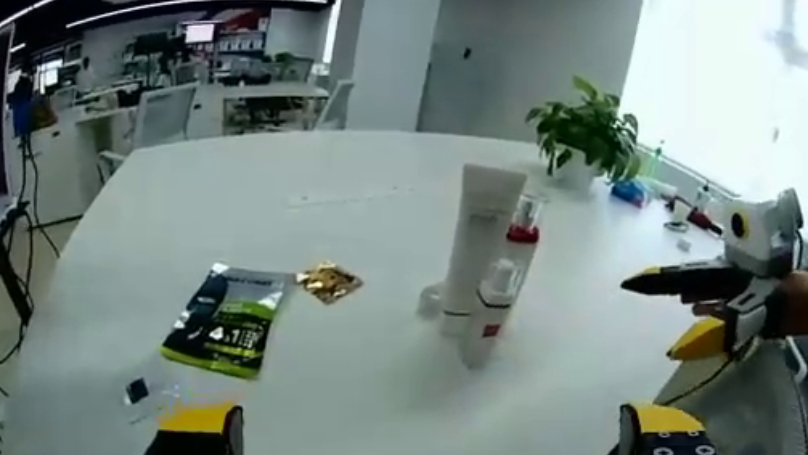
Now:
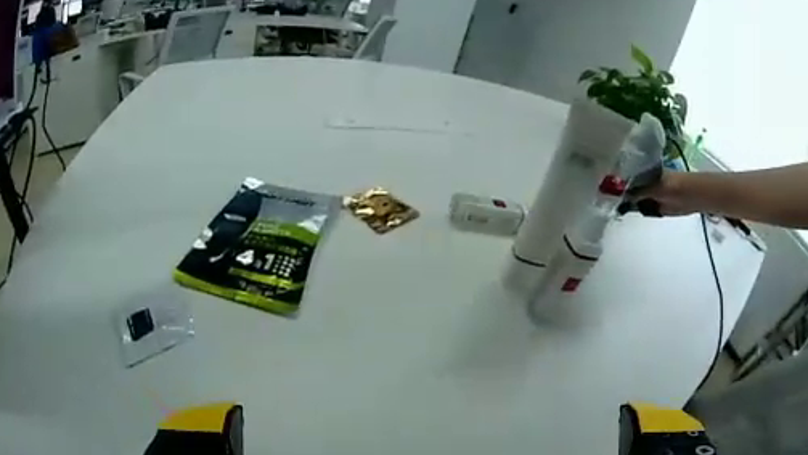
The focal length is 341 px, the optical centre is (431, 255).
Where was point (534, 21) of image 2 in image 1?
[488, 63]
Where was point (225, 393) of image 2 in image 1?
hidden
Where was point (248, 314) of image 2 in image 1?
[221, 379]
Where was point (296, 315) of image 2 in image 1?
[259, 378]
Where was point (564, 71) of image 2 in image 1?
[523, 109]
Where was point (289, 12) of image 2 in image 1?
[254, 81]
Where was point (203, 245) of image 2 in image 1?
[182, 325]
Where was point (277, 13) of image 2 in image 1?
[242, 84]
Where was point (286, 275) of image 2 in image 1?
[250, 346]
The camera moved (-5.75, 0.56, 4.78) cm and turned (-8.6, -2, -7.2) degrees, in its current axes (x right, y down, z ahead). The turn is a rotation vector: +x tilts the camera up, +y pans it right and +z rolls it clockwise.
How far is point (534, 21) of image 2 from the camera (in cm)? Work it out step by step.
In image 1: (488, 63)
Lens distortion: too large to triangulate
Estimated depth ~ 258.4 cm
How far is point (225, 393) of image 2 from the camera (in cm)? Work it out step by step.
In image 1: hidden, so can't triangulate
Estimated depth ~ 17.8 cm
